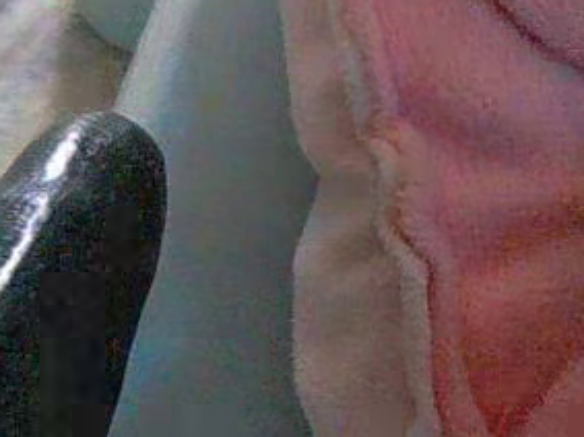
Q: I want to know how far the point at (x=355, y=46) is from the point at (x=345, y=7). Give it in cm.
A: Estimated: 0.5 cm.
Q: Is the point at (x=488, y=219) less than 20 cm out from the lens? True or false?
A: true
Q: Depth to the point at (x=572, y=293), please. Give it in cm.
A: Roughly 9.3 cm from the viewpoint.
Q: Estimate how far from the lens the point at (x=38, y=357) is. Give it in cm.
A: Roughly 6.9 cm from the viewpoint.
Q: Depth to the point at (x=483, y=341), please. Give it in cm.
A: That's 9.0 cm.
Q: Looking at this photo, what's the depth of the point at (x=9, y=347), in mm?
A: It's about 66 mm away.
